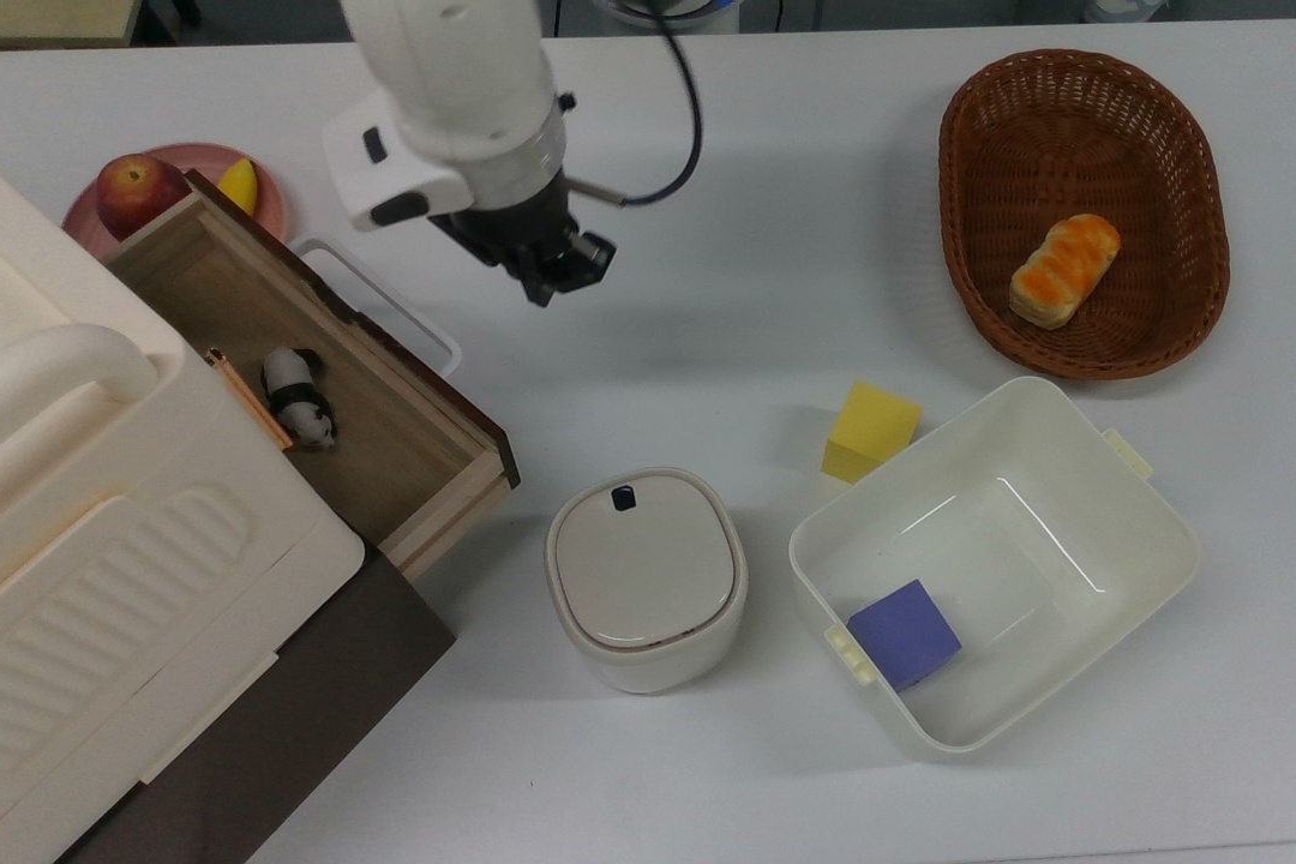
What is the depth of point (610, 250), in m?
0.696
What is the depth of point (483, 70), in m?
0.492
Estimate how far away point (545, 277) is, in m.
0.735
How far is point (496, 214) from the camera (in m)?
0.612
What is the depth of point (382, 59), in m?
0.484
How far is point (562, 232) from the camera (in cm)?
66.7
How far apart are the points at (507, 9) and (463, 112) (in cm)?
5.8
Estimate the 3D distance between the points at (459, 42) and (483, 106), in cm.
4.5
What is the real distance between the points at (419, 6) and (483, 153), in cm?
10.3
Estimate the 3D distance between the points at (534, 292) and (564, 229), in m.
0.104
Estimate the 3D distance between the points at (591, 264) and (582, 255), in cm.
0.8
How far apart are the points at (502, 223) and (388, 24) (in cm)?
17.1
